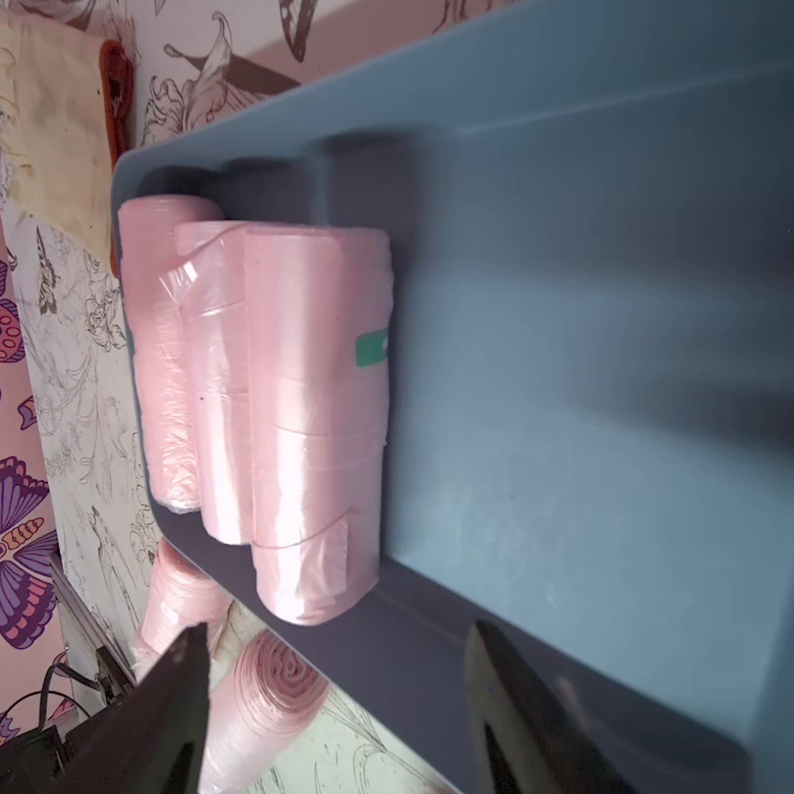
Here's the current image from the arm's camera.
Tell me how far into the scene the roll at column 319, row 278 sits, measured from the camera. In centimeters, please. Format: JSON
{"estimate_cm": 13.5}
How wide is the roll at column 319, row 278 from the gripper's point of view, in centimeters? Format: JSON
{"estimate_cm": 4.7}
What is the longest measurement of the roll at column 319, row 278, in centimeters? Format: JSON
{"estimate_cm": 12.6}
